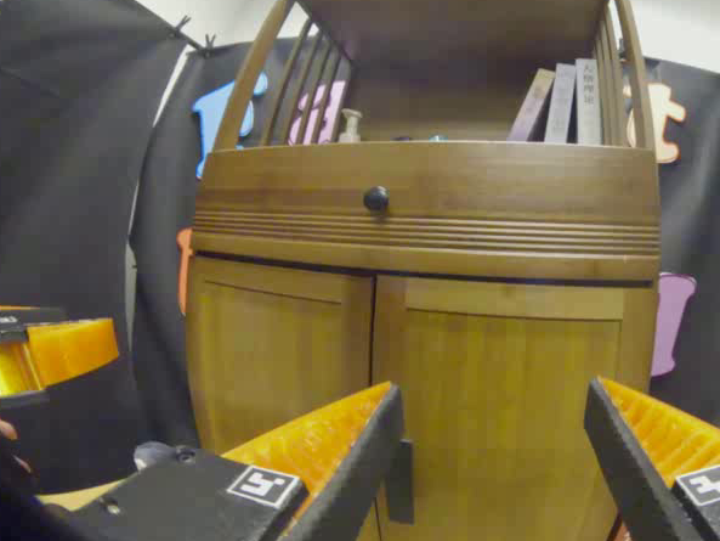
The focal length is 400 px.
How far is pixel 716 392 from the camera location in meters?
0.721

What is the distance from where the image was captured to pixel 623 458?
8.2 cm

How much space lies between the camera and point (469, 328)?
36.9 centimetres

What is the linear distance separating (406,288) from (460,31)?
70.2 centimetres

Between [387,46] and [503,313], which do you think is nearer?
[503,313]

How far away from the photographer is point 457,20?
0.660 meters

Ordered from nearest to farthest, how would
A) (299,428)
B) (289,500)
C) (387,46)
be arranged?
(289,500) → (299,428) → (387,46)

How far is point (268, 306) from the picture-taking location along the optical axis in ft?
1.501

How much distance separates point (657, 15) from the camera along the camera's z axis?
2.827ft

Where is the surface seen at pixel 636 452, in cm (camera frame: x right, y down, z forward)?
(6.9, 6.1, 7.6)

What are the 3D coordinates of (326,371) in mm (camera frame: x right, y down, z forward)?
(-44, 127, 428)

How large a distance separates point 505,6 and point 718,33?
118.4 cm

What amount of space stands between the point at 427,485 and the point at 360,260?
0.978 feet

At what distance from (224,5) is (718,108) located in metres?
2.113

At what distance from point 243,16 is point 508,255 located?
6.342ft

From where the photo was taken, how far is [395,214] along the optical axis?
1.319 feet

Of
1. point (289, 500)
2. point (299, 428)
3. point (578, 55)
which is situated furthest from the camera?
point (578, 55)

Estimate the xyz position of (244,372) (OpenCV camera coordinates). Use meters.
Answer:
(-0.154, 0.144, 0.469)

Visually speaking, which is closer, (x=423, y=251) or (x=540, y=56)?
(x=423, y=251)

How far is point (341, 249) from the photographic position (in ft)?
1.379

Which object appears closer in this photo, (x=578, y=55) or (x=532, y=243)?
(x=532, y=243)

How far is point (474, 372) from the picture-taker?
0.366 meters

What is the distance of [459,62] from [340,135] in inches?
14.46
